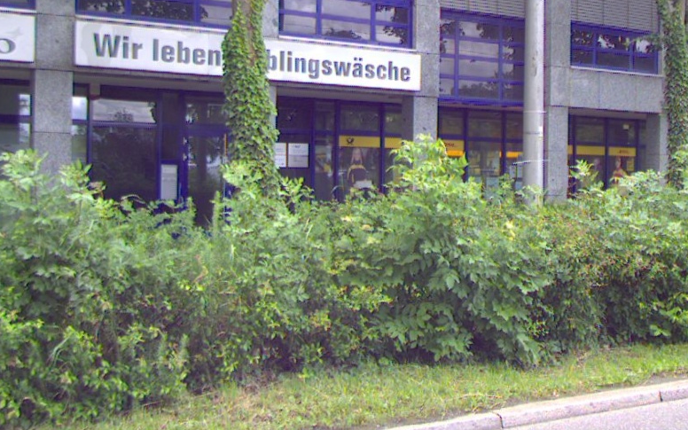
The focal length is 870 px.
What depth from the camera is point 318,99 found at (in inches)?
869

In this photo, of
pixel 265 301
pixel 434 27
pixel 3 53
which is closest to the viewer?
pixel 265 301

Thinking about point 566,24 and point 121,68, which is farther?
point 566,24

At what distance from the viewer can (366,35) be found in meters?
17.5

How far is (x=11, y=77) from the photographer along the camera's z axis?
54.2 ft

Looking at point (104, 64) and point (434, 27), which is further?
point (434, 27)

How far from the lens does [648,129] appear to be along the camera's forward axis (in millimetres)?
21917

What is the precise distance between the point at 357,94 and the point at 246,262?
14.9m

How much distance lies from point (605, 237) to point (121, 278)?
159 inches

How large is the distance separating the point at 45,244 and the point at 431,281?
8.72 feet

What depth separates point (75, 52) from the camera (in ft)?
46.8

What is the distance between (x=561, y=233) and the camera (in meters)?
7.04

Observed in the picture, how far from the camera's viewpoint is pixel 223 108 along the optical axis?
37.7 ft

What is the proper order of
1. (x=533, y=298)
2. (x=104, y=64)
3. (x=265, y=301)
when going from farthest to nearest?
(x=104, y=64) → (x=533, y=298) → (x=265, y=301)

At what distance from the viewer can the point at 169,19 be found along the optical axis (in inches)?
597

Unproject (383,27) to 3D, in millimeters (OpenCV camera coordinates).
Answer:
(806, -3693, 17728)

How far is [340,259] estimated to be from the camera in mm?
6285

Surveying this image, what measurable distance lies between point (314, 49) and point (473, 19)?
15.6 feet

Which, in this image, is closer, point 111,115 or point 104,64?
point 104,64

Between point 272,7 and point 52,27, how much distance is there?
4.02 metres

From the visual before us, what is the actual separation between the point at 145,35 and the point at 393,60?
5068 mm

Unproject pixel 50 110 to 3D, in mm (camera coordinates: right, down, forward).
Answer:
(-4826, -1657, 14312)

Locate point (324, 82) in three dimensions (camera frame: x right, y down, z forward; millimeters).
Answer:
(-390, -2479, 16917)
